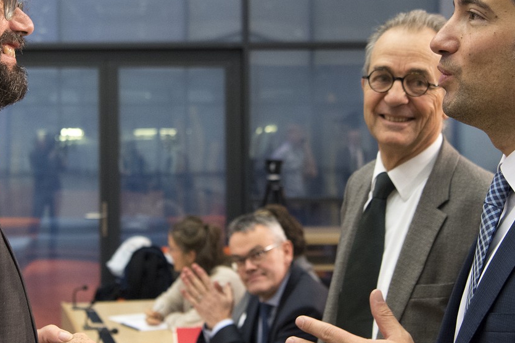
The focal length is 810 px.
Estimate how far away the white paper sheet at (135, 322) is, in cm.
486.3
